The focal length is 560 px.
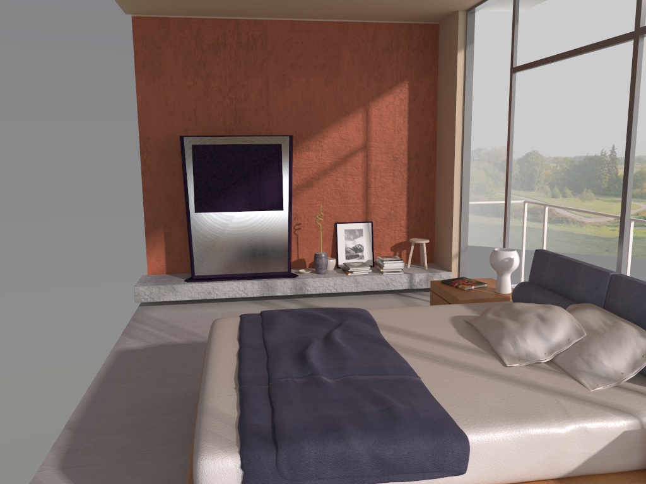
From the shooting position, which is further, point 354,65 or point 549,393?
point 354,65

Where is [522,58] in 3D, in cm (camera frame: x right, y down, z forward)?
(767, -706, 2148)

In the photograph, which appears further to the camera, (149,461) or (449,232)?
(449,232)

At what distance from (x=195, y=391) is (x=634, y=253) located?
20.6 m

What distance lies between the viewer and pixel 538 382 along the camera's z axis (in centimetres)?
268

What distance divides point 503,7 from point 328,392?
5.04m

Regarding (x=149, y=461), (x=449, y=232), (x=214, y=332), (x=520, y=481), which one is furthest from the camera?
(x=449, y=232)

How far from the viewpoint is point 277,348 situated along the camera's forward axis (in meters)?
3.11

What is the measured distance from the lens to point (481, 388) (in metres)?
2.62

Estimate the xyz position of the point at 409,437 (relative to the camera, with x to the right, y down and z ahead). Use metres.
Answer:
(0.33, 0.76, 2.17)

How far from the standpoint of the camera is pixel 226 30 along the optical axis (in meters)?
6.24

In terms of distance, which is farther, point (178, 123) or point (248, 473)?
point (178, 123)

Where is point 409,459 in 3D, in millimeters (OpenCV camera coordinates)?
(330, 836, 2145)

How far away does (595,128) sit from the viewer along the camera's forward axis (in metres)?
20.6

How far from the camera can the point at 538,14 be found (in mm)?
20987

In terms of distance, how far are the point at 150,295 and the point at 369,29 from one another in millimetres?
3892

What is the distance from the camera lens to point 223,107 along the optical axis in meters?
6.36

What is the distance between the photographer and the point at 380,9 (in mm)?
5937

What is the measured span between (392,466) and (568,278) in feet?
6.86

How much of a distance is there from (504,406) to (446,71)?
4852mm

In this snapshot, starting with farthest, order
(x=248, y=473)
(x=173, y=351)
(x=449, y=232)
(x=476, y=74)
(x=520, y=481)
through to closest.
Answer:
(x=476, y=74)
(x=449, y=232)
(x=173, y=351)
(x=520, y=481)
(x=248, y=473)

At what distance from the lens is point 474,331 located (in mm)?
3452

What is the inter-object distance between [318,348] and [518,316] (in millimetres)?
1160
